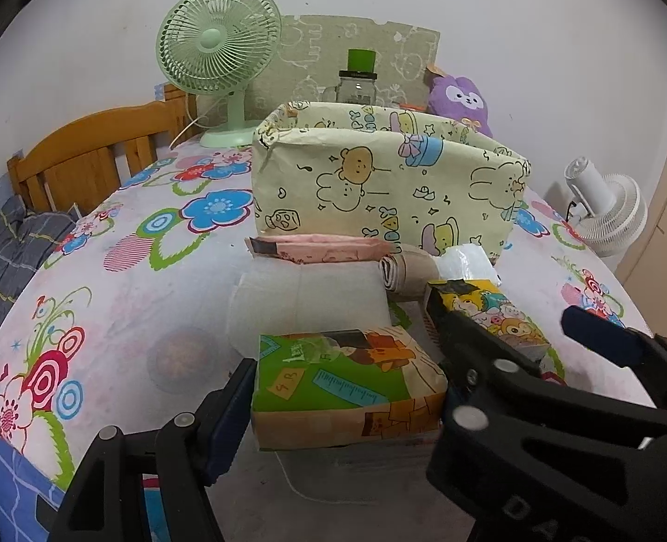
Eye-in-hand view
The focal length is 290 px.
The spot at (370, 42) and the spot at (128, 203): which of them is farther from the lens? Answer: the spot at (370, 42)
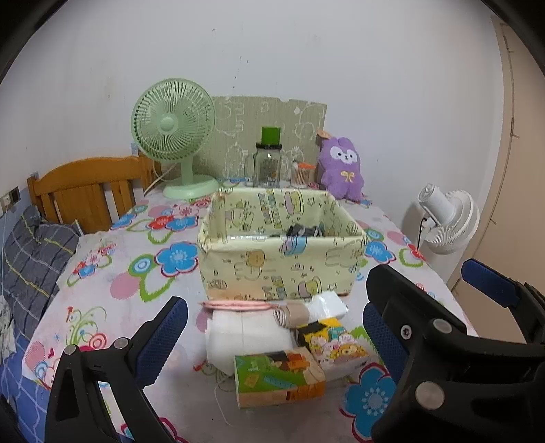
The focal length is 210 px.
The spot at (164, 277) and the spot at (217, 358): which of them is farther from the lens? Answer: the spot at (164, 277)
